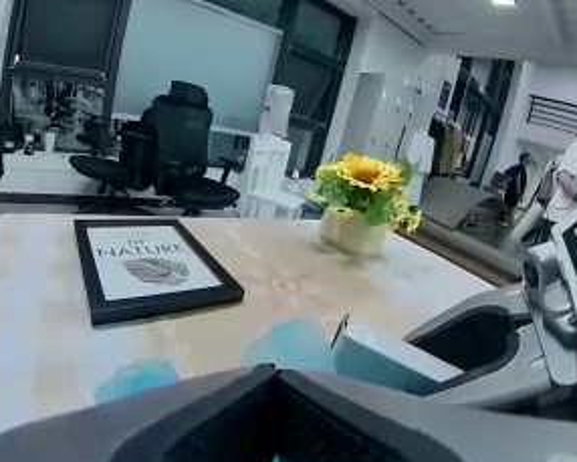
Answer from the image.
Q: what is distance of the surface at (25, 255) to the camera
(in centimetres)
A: roughly 26.4 centimetres
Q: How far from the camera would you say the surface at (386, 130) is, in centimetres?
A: roughly 354.1 centimetres
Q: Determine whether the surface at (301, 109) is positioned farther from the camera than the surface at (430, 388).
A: yes
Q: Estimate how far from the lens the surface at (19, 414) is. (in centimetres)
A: roughly 12.7 centimetres
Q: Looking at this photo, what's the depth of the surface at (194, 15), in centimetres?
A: roughly 252.0 centimetres
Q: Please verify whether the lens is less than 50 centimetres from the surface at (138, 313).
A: yes
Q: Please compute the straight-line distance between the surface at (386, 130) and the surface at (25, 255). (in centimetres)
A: roughly 381.6 centimetres
